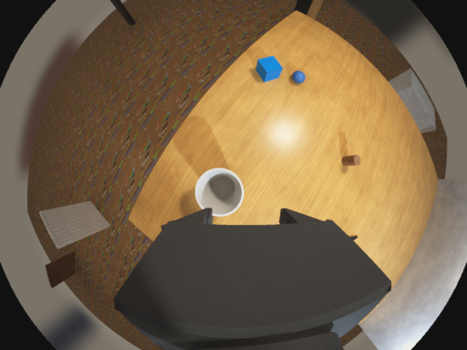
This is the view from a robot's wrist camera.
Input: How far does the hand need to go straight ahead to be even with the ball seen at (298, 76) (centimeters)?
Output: 21.0cm
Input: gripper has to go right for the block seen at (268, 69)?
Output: yes
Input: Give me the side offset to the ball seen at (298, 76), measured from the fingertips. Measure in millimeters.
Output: right 133mm
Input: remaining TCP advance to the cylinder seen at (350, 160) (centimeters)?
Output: 16.0cm
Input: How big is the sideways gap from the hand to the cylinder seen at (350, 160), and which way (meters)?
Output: right 0.246m
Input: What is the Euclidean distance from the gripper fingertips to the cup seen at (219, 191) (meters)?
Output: 0.190m
